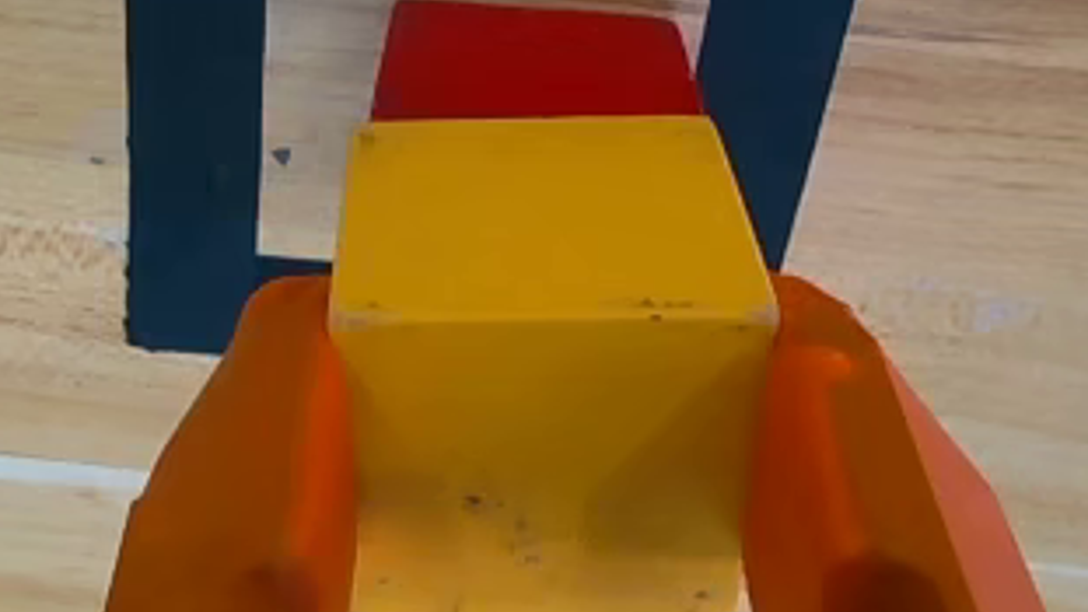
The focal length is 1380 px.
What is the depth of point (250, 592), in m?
0.099
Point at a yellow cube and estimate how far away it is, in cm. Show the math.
Location: (550, 292)
Edges: (348, 375), (765, 366)
Apparent size = √((765 - 348)² + (375 - 366)²) = 417 px
True size ≈ 3.9 cm
Distance = focal length · true size / apparent size = 1380 · 3.9 / 417 = 12.9 cm
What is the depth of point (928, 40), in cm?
19.4
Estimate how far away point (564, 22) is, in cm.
18.7
